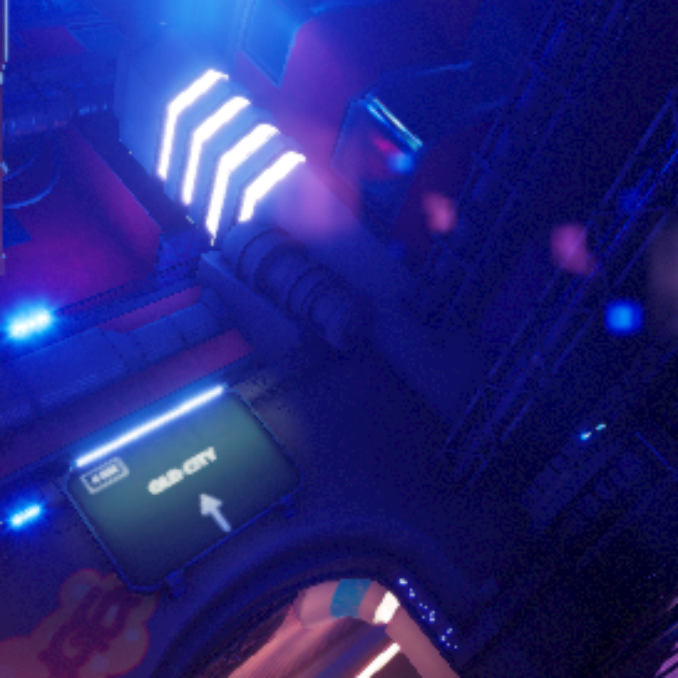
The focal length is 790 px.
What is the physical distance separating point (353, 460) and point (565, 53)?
65.4 feet

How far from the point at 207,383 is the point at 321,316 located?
6877 millimetres

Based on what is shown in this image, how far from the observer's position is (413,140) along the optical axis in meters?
38.2

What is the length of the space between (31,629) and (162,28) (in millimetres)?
34105

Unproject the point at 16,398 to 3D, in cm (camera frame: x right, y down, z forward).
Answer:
(-1285, 209, 3698)

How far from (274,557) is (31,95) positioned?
3379cm

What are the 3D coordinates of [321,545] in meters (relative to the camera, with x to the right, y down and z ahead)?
(-0.35, 8.68, 36.97)

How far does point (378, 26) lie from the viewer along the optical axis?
42133 mm

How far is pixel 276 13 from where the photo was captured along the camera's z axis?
42140 mm

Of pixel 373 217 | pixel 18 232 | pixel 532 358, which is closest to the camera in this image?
pixel 532 358

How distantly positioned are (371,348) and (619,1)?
21737 mm

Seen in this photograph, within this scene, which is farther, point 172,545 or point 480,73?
point 480,73

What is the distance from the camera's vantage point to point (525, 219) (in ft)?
113

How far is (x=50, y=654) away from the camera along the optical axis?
30.3 metres

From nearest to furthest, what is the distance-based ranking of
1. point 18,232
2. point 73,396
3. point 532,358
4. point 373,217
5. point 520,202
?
point 532,358, point 520,202, point 73,396, point 373,217, point 18,232

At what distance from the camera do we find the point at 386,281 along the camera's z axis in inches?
1609

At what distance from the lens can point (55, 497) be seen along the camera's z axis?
32947mm

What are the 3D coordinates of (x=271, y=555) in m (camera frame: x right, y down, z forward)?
(-2.30, 8.50, 35.06)

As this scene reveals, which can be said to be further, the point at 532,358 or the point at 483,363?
the point at 483,363

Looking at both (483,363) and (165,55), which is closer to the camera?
(483,363)

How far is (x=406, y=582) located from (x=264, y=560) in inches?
285

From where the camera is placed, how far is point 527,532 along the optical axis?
119ft

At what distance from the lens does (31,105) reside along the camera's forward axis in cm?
5226
